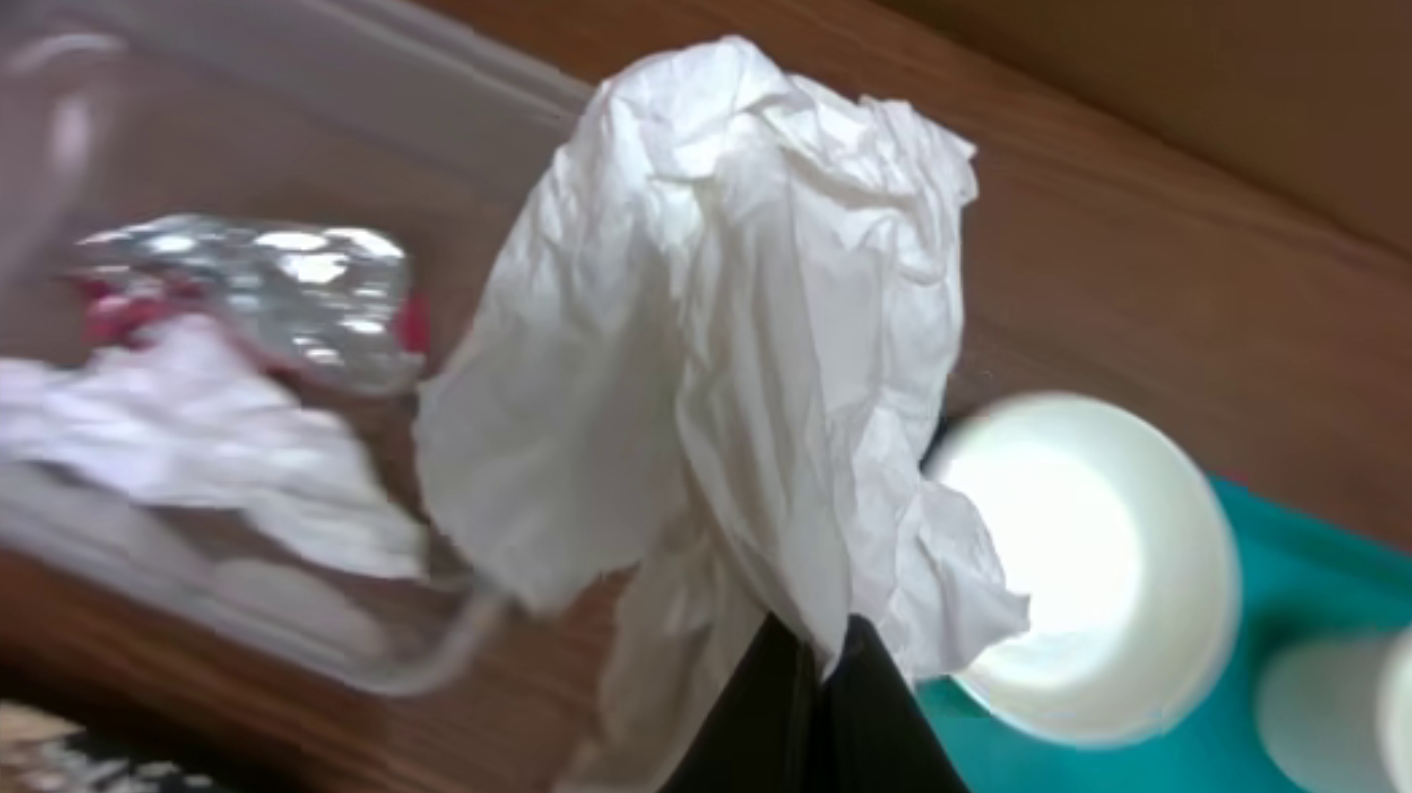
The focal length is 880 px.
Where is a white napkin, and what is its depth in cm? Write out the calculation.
Position in the image: (162, 420)
Edges: (188, 506), (240, 356)
Span in the image = sqrt((240 - 188)^2 + (506 - 356)^2) = 159 px
Actual span: about 5.4 cm
Distance = focal length * actual span / span in the image = 880 * 5.4 / 159 = 29.9 cm
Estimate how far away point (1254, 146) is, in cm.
40.3
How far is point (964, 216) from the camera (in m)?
0.398
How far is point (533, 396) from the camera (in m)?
0.121
